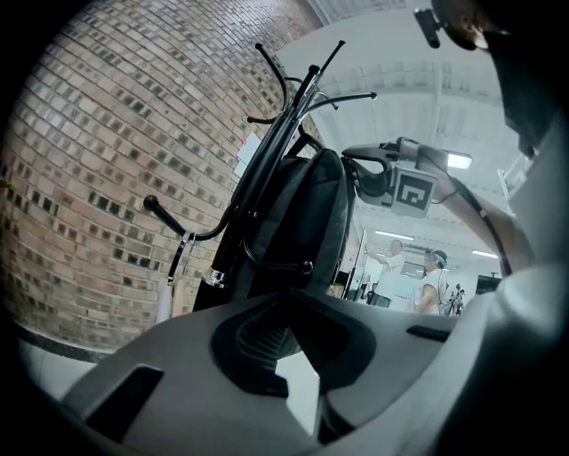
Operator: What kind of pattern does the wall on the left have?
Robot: It has rows of bricks in mixed tan, brown and dark shades.
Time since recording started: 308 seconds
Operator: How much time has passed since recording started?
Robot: 308 seconds
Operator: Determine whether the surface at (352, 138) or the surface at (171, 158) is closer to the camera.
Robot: surface at (171, 158)
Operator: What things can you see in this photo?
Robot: There is a coat rack, a backpack, a brick wall, gripper parts, ceiling lights and some people in the background.
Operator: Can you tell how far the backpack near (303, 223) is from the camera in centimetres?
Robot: 20.0
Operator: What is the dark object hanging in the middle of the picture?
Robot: A backpack
